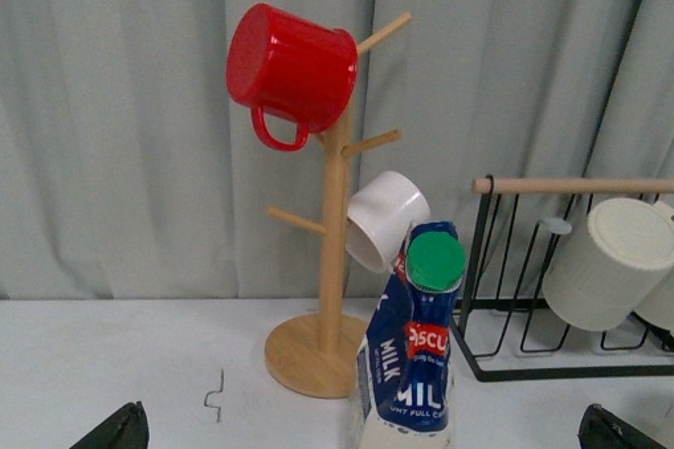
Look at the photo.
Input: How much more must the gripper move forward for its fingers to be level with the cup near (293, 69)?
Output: 28.4 cm
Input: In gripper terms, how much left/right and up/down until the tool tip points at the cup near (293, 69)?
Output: 1.6 cm to the left, 2.7 cm up
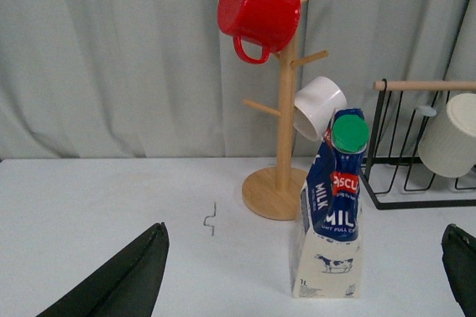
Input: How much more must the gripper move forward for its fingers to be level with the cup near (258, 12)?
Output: 28.4 cm
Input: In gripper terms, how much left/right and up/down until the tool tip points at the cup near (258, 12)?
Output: 1.9 cm to the left, 2.7 cm up
